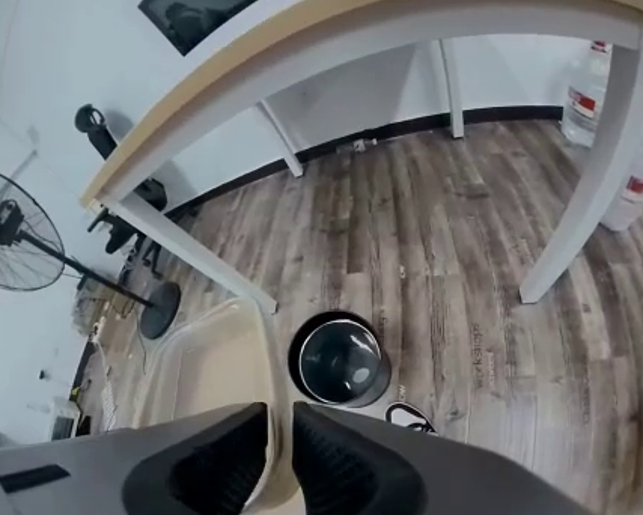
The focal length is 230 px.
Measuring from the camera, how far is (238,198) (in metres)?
1.149

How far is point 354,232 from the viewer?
2.388 feet

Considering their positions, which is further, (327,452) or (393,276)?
(393,276)

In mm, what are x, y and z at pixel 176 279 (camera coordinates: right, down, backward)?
(-794, 104, -1086)

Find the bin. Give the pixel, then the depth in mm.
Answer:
[341, 359], 495 mm

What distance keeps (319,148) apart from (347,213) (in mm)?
410

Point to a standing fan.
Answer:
[15,235]

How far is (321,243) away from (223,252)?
48.8cm

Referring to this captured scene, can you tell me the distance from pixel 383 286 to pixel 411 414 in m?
0.312

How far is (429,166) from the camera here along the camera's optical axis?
746 millimetres

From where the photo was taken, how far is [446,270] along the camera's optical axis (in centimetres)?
54.7

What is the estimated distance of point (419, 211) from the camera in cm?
67.2

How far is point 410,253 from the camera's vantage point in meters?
0.612

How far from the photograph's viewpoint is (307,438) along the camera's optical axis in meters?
0.080

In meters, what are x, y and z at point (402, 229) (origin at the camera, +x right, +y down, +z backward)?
(0.236, -0.083, -0.663)

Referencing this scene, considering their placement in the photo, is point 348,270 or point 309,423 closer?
point 309,423

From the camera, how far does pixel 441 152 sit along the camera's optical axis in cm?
75.6

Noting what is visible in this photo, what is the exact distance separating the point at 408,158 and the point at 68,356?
8.424 feet

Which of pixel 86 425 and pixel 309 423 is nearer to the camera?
pixel 309 423
